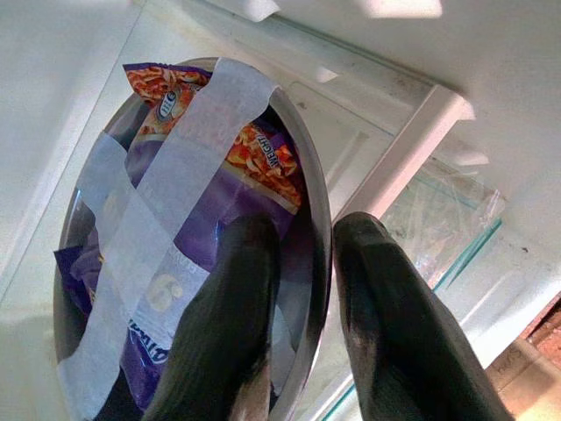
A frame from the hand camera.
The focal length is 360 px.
Is point (x=130, y=341) nearer the camera than point (x=294, y=121), or is it the reverse?
Point (x=294, y=121)
how far is the bowl at (x=176, y=263) from point (x=93, y=347) in real life
7.3 cm
depth from camera for the bowl at (x=176, y=263)
12.2 cm
How far is point (x=423, y=106) from me, looking through this camera?
11.0 cm
Which of these is closer to the viewer: point (x=296, y=174) or point (x=114, y=135)?
Point (x=296, y=174)
Measured from the camera, is point (x=215, y=127) farther than point (x=93, y=347)? True or false?
False
What's the straight distance from point (x=296, y=174) over to point (x=114, y=135)?
13.2 cm
